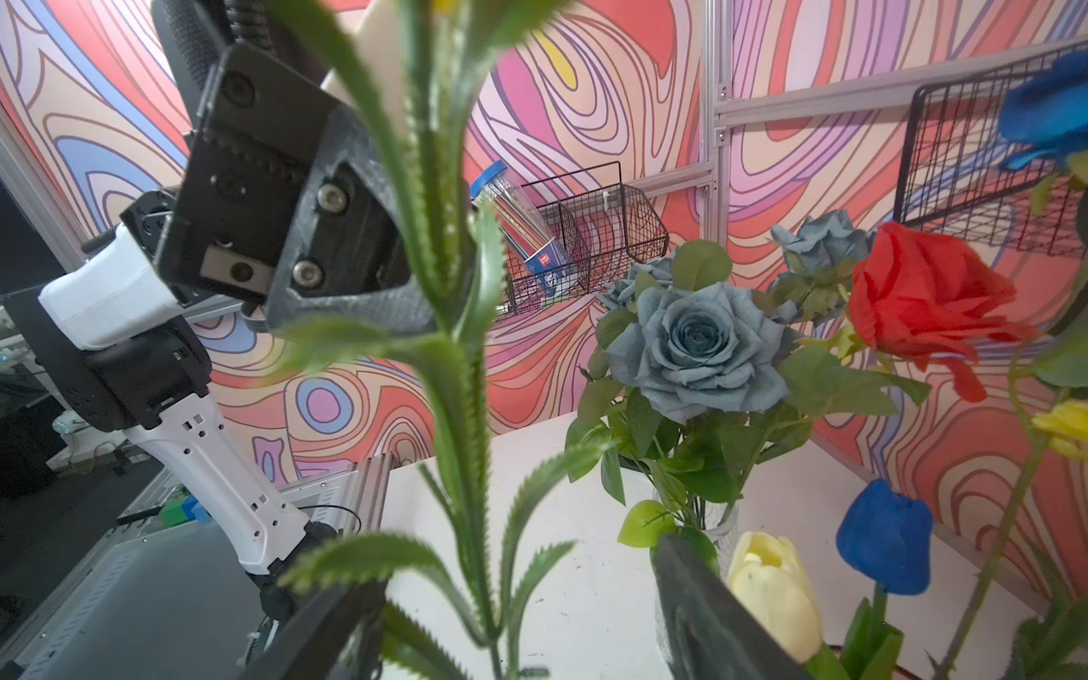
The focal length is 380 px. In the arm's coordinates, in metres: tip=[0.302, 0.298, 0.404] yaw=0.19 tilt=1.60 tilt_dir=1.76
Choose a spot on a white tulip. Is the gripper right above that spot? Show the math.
White tulip: at (770, 589)
Where the gripper would land: below the picture
Offset right in the picture ≈ 0.086 m
Offset up in the picture ≈ 0.032 m
Picture right, in the arm's axes = (cos(yaw), sin(yaw)) = (cos(0.19), sin(0.19)) = (0.982, 0.189)
Picture up, in the arm's axes = (-sin(yaw), cos(yaw)) = (-0.189, 0.982)
Move = offset right * picture right + offset up * picture up = 0.086 * (0.982, 0.189) + 0.032 * (-0.189, 0.982) = (0.078, 0.048) m
Goal = tip + move = (0.302, 0.298) + (0.078, 0.048) = (0.380, 0.346) m
Length of the move = sqrt(0.078^2 + 0.048^2) = 0.092 m
Lined up (within 0.02 m)? 0.092 >= 0.02, so no
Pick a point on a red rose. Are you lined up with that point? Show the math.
Red rose: at (925, 300)
Where the gripper would land: below the picture
Offset right in the picture ≈ 0.190 m
Offset up in the picture ≈ 0.107 m
Picture right, in the arm's axes = (cos(yaw), sin(yaw)) = (cos(0.19), sin(0.19)) = (0.982, 0.189)
Picture up, in the arm's axes = (-sin(yaw), cos(yaw)) = (-0.189, 0.982)
Move = offset right * picture right + offset up * picture up = 0.190 * (0.982, 0.189) + 0.107 * (-0.189, 0.982) = (0.166, 0.141) m
Goal = tip + move = (0.302, 0.298) + (0.166, 0.141) = (0.468, 0.439) m
Length of the move = sqrt(0.166^2 + 0.141^2) = 0.218 m
Lined up (within 0.02 m)? 0.218 >= 0.02, so no
